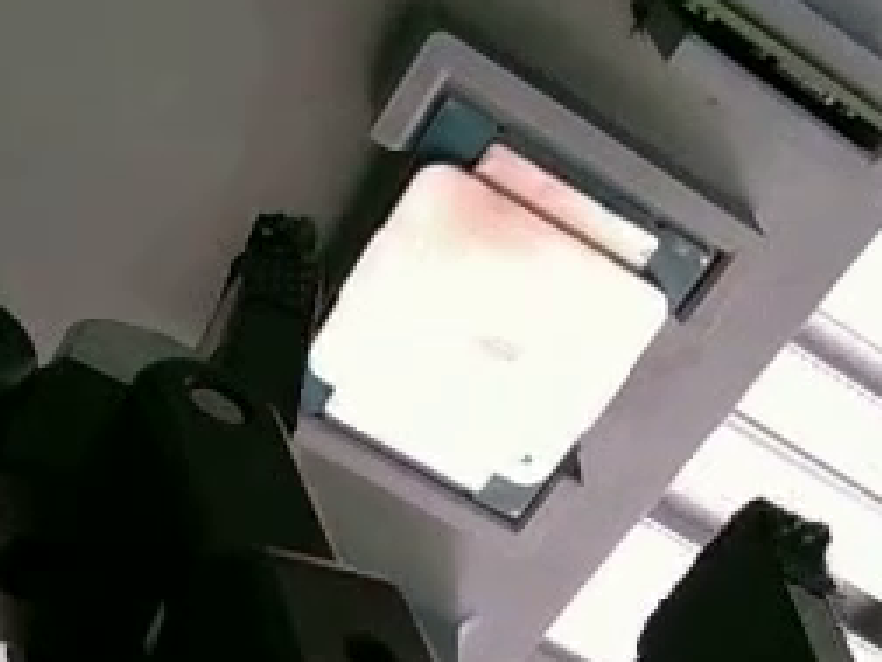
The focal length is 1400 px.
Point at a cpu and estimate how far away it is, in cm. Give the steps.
Pixel: (484, 327)
Opposite edges: (356, 268), (597, 416)
Apparent size = √((597 - 356)² + (416 - 268)²) = 283 px
Actual size ≈ 4.3 cm
Distance = focal length × actual size / apparent size = 1400 × 4.3 / 283 = 21.3 cm
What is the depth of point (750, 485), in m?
0.243
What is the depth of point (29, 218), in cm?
21.1
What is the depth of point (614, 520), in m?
0.237
